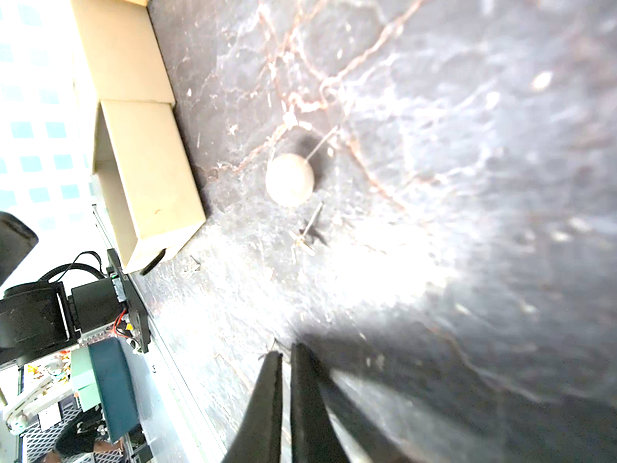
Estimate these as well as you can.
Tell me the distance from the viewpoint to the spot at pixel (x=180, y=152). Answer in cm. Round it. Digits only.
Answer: 12
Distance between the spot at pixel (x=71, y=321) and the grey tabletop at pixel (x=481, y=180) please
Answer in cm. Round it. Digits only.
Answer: 45
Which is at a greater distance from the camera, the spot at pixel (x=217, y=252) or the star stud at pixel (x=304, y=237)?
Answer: spot at pixel (x=217, y=252)
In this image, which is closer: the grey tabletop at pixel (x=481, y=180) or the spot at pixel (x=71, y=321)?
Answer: grey tabletop at pixel (x=481, y=180)
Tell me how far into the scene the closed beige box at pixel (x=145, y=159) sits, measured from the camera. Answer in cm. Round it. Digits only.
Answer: 11
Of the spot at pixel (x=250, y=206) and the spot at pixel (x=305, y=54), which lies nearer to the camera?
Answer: spot at pixel (x=305, y=54)
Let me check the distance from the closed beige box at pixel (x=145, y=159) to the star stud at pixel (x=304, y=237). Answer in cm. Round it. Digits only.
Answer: 9
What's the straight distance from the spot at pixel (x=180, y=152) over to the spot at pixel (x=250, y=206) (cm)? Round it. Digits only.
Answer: 6
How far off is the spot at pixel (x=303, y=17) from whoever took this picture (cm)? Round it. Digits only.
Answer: 7
